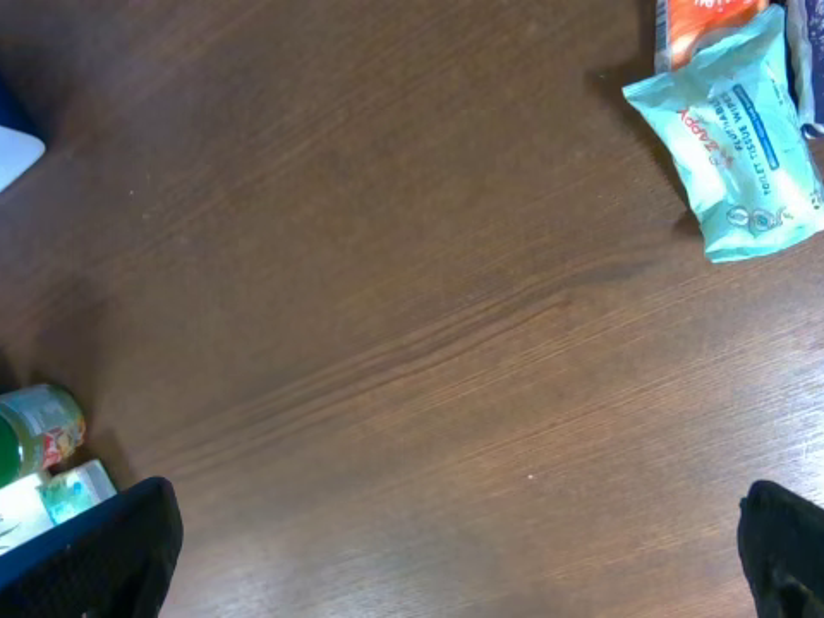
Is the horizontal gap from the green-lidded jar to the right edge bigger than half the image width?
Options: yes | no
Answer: yes
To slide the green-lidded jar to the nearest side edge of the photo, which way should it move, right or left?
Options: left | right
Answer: left
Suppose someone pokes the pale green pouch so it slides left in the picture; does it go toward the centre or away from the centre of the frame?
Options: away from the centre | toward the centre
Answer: toward the centre
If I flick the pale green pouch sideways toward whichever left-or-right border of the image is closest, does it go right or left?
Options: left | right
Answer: right
